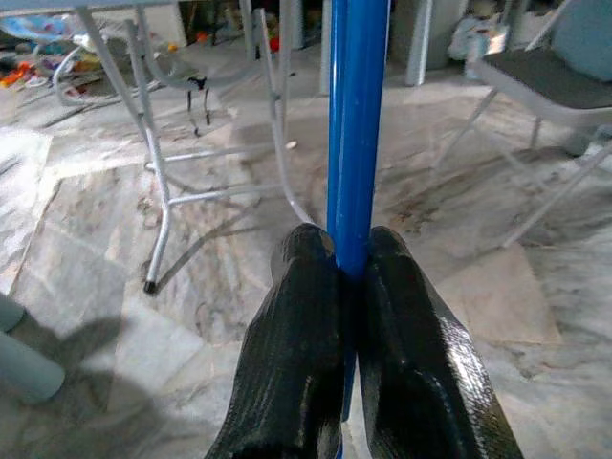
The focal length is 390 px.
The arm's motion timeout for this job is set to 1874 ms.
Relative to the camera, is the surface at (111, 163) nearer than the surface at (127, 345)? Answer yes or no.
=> No.
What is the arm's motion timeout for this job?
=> 1874 ms
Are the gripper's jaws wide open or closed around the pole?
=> Closed around it
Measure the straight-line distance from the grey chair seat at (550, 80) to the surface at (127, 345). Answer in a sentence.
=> The vector from the grey chair seat at (550, 80) to the surface at (127, 345) has a length of 1180 millimetres.
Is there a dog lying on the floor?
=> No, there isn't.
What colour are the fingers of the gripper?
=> The gripper's fingers are black.
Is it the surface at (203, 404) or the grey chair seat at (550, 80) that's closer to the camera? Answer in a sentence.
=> Of the surface at (203, 404) and the grey chair seat at (550, 80), the one in front from the camera's view is the surface at (203, 404).
